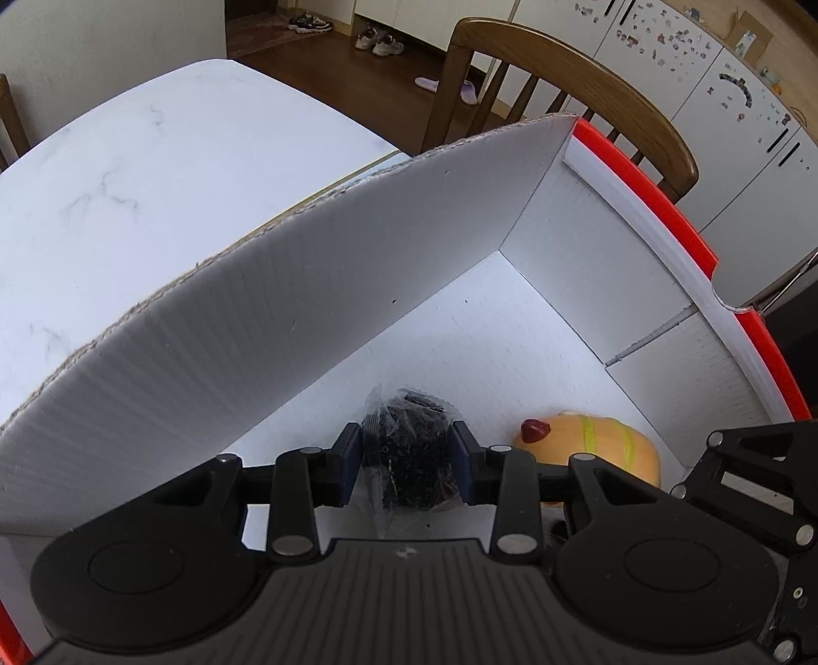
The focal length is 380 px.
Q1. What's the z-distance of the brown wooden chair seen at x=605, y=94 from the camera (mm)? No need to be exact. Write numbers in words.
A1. Four hundred forty-six millimetres.

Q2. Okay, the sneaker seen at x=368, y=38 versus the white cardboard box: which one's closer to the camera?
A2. The white cardboard box.

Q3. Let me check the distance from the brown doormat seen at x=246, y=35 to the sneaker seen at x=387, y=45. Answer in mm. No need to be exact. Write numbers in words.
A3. Nine hundred sixteen millimetres.

